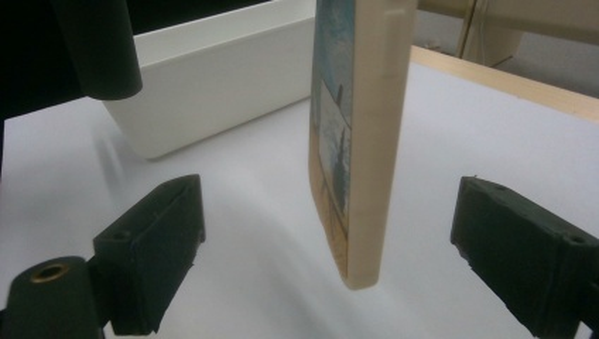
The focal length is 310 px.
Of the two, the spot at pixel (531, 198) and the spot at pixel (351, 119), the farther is the spot at pixel (531, 198).
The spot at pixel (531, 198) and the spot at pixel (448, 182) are 0.059 m apart.
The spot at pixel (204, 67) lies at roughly 0.283 m from the camera.
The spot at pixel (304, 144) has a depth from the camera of 0.309 m.
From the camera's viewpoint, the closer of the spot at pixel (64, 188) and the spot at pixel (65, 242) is the spot at pixel (65, 242).
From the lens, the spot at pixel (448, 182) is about 0.254 m away.
